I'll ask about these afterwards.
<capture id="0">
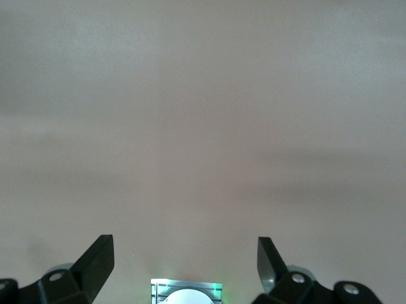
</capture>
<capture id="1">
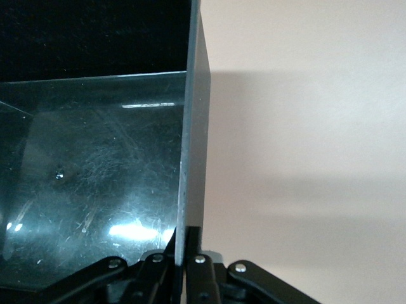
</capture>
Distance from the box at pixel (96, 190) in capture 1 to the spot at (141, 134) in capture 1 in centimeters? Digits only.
7.1
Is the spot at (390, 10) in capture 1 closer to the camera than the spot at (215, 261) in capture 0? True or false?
true
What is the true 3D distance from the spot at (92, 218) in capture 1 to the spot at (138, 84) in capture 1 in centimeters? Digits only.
14.3
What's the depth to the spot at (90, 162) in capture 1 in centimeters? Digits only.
24.9
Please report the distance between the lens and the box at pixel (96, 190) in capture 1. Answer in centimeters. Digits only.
24.3
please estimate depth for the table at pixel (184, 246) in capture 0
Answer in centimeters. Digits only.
63.0
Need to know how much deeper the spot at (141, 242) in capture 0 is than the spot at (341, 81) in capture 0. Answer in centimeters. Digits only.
11.4
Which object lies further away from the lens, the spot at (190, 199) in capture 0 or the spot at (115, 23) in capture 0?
spot at (190, 199) in capture 0
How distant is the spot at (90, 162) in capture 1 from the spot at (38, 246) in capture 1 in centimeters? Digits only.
9.5
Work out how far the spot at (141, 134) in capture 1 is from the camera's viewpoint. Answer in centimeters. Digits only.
24.8
